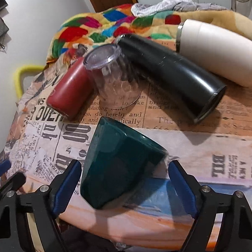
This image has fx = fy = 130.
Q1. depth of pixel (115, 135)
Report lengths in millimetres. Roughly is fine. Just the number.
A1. 94

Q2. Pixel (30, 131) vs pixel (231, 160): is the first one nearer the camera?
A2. nope

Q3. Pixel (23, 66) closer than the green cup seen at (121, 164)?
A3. nope

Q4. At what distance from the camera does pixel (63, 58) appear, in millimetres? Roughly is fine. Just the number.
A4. 492

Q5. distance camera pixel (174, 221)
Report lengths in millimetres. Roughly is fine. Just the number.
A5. 114

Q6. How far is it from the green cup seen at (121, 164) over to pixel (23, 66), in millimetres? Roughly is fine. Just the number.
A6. 1468

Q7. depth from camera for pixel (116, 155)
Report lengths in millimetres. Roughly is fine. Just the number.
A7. 95

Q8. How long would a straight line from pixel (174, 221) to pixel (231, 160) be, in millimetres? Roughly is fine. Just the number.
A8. 102

